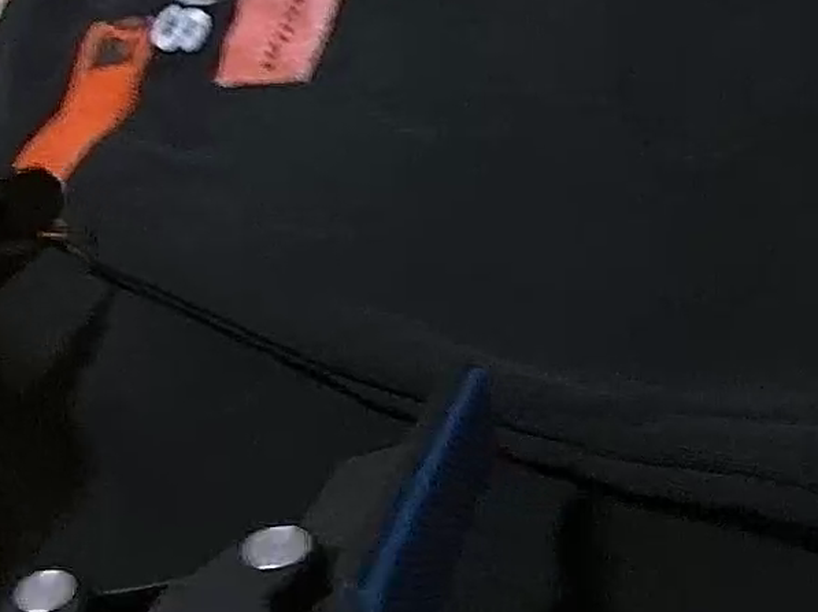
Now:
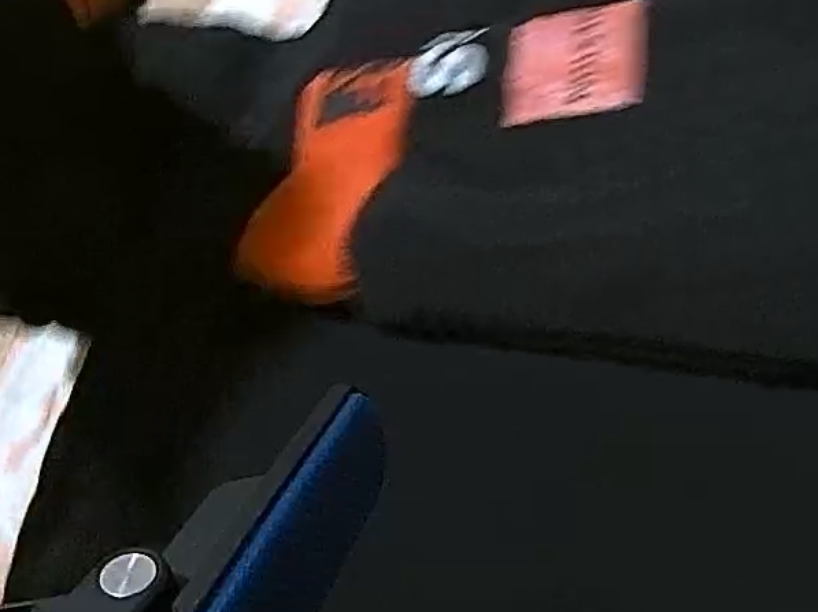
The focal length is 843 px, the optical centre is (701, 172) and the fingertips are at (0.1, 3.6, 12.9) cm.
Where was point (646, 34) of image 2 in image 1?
[335, 9]
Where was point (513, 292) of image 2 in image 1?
[140, 247]
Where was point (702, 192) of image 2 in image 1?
[301, 173]
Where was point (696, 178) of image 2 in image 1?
[307, 158]
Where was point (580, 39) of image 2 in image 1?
[286, 8]
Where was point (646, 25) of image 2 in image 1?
out of view
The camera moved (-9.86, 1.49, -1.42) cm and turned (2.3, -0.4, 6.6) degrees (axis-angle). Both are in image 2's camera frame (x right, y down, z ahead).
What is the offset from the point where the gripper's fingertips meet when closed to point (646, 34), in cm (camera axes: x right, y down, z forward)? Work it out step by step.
Match in image 1: (335, 9)
Lens distortion: too large to triangulate
Estimated depth: about 26.1 cm
Right of the camera = (x - centre x) * depth / focal length = (646 - 701) * 26.1 / 843 = -1.7 cm
Down from the camera = (y - centre y) * depth / focal length = (34 - 172) * 26.1 / 843 = -4.3 cm
From the fingertips = (right, down, depth) - fingertips = (-1.7, -4.3, 26.1) - (0.1, 3.6, 12.9) = (-1.8, -7.9, 13.2) cm
Is that point where the fingertips would close? no
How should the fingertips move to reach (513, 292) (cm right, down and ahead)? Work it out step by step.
Match in image 1: (140, 247)
Lens distortion: too large to triangulate
Estimated depth: about 20.2 cm
Right of the camera: about -4.6 cm
Down from the camera: about 3.0 cm
From the fingertips = (right, down, depth) - fingertips = (-4.6, 3.0, 20.2) - (0.1, 3.6, 12.9) = (-4.7, -0.6, 7.3) cm
Is that point where the fingertips would close? no
